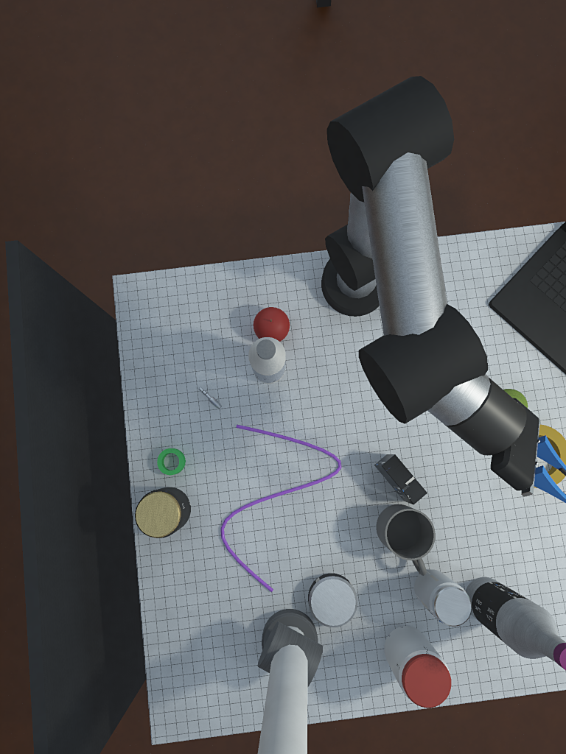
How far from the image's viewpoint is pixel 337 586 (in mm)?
965

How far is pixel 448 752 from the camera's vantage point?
1.706 meters

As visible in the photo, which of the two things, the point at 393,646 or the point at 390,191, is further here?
the point at 393,646

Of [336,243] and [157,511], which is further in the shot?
[157,511]

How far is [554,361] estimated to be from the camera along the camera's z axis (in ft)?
3.428

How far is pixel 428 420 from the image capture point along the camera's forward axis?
1.040m

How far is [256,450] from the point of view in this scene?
1033 mm

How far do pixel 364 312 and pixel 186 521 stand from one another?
1.651ft

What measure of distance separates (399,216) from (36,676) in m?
0.803

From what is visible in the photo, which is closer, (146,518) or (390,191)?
(390,191)

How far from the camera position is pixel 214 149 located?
6.523 ft

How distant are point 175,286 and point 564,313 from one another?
74.3cm

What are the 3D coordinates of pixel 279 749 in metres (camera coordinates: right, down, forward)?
(-0.004, 0.404, 0.604)

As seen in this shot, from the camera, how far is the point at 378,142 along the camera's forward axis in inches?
23.11

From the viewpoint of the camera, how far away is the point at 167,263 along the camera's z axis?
1929 mm

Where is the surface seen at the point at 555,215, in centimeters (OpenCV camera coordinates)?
(95.4, -56.7, 195.1)

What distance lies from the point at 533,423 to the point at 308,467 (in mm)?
448
